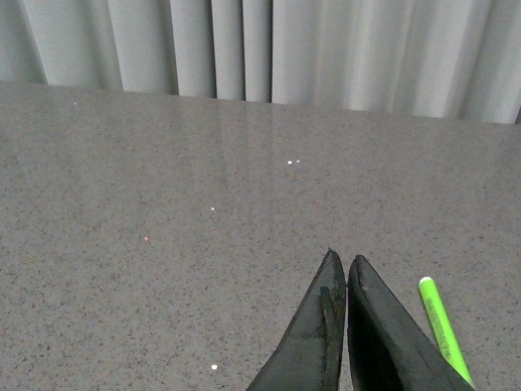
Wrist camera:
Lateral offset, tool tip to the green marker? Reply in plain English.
0.101 meters to the right.
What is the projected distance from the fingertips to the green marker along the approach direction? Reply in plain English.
Approximately 0.132 meters.
